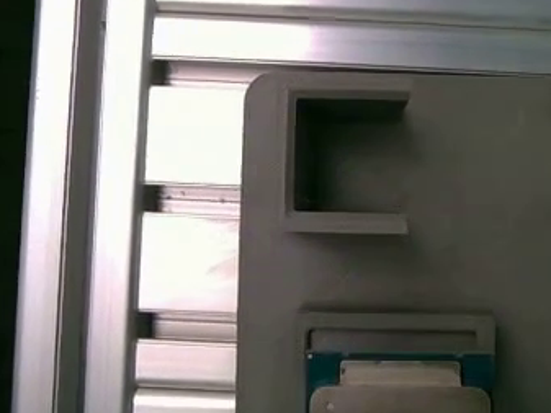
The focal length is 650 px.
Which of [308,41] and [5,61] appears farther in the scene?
[5,61]

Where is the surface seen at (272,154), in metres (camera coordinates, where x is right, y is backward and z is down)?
(-0.001, -0.199, -0.016)

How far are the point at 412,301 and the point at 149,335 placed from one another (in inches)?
3.31

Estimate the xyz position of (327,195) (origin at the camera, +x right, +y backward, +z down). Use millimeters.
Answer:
(16, -197, -4)

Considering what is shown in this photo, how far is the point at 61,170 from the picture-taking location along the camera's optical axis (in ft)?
0.697

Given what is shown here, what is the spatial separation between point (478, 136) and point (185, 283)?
102mm

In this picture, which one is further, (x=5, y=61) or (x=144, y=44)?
(x=5, y=61)

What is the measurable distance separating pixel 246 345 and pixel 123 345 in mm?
40

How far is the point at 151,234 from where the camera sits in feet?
0.691

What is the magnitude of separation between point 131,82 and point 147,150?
22 millimetres

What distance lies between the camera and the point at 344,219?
0.158 meters

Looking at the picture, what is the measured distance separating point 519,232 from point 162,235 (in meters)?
0.111

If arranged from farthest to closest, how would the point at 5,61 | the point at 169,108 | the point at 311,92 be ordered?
1. the point at 5,61
2. the point at 169,108
3. the point at 311,92

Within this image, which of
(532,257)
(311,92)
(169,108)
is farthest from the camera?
(169,108)

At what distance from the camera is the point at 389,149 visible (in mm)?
195

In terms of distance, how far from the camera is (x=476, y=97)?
0.192 m

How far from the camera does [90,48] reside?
0.214 meters

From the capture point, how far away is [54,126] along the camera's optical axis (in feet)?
0.697

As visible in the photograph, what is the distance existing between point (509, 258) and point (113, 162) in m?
0.127

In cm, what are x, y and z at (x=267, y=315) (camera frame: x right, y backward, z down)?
(-0.2, -19.9, 3.3)

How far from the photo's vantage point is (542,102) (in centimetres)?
18.9

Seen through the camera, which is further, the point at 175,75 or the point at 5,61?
the point at 5,61

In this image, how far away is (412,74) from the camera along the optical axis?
200mm
